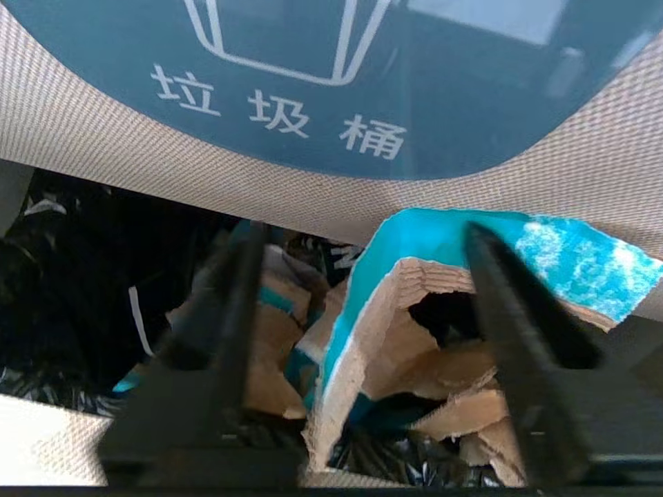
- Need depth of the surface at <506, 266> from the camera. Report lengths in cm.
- 10.0 cm.
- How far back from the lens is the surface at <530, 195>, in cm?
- 10.1 cm.
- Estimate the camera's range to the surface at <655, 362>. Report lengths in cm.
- 24.4 cm.
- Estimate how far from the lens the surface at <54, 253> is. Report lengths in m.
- 0.191 m.
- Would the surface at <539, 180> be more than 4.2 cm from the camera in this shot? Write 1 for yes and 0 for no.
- 1
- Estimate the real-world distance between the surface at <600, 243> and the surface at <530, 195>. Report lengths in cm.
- 1.9 cm.
